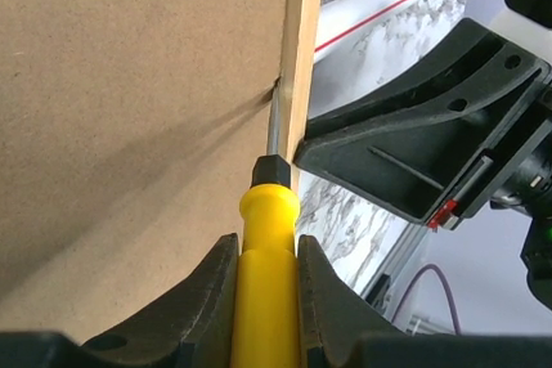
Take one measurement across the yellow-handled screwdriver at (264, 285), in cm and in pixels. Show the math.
Physical size ≈ 1.2 cm
Edges: (237, 285), (297, 285)
Apparent size = 297 - 237 = 60 px
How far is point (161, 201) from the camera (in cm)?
17.3
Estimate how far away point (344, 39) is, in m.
0.275
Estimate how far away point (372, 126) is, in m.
0.238
